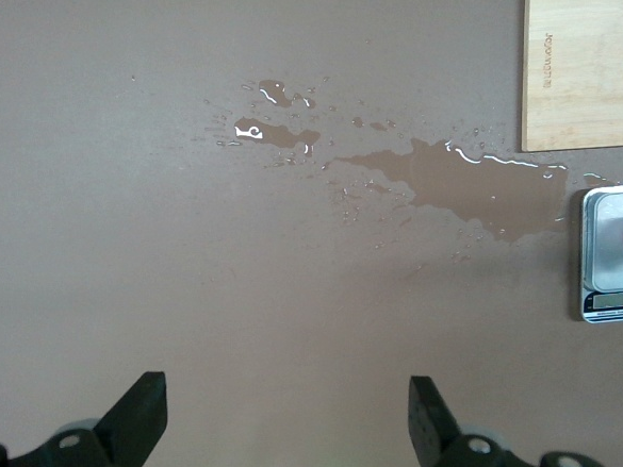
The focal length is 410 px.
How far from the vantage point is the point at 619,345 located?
0.64m

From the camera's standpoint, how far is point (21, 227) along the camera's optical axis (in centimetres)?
61.9

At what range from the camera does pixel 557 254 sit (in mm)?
617

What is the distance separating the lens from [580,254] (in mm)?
600

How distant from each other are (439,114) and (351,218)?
19.3 cm

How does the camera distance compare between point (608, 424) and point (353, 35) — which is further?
point (608, 424)

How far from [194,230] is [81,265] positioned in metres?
0.18

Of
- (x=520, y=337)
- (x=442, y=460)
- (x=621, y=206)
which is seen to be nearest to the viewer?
(x=442, y=460)

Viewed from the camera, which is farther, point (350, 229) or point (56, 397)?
point (56, 397)

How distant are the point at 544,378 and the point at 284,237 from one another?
1.553 feet

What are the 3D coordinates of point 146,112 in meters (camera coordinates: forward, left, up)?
(0.590, 0.235, 0.173)

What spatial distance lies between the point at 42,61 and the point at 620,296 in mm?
897

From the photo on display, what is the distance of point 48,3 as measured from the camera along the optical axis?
56.8cm

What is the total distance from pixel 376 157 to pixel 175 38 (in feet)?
1.07

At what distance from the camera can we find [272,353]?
25.52 inches

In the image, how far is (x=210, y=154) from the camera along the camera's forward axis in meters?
0.60

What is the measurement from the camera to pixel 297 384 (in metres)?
0.66

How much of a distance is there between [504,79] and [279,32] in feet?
1.05

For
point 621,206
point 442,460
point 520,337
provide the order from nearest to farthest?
point 442,460
point 621,206
point 520,337

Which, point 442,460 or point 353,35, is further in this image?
point 353,35

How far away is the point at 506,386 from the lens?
653 mm

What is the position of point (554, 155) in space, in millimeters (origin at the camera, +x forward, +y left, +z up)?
(594, -352, 113)

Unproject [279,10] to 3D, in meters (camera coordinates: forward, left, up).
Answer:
(0.567, 0.043, 0.305)
